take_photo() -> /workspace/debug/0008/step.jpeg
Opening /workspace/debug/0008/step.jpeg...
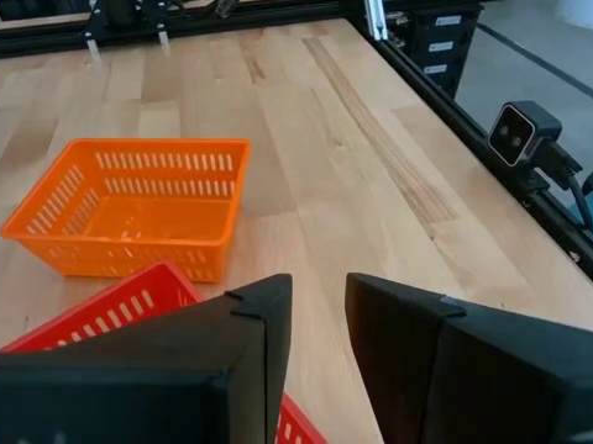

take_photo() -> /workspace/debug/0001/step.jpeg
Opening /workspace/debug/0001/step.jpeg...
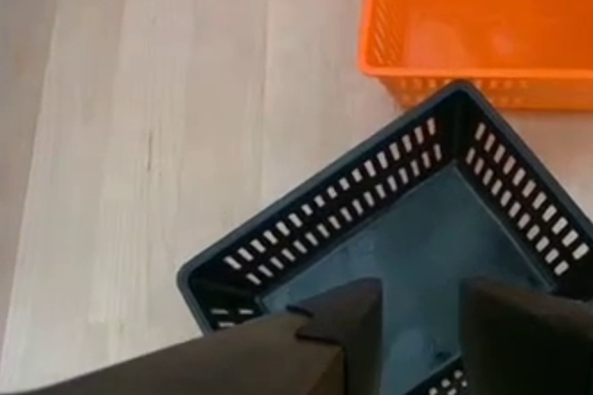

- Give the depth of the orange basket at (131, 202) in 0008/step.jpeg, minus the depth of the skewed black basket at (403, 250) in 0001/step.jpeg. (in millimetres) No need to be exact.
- 70 millimeters.
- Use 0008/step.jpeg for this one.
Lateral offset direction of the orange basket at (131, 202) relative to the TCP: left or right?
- Left.
